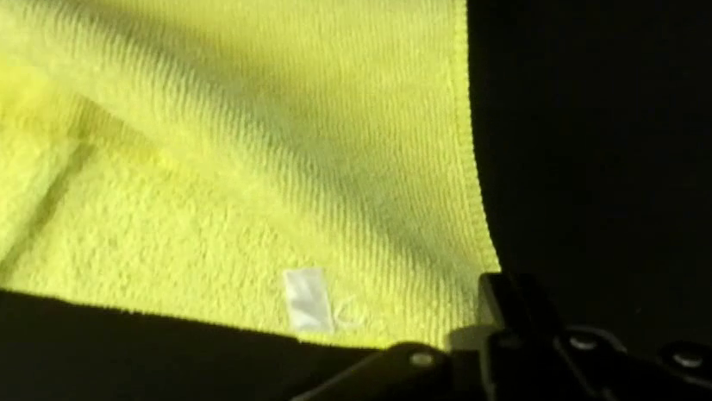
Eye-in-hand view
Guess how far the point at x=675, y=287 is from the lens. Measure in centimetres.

28.9 centimetres

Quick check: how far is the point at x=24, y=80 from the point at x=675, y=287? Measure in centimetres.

29.6 centimetres

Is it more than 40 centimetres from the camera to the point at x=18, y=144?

no

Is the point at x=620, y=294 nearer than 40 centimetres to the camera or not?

yes

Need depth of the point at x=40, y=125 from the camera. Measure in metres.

0.273 metres

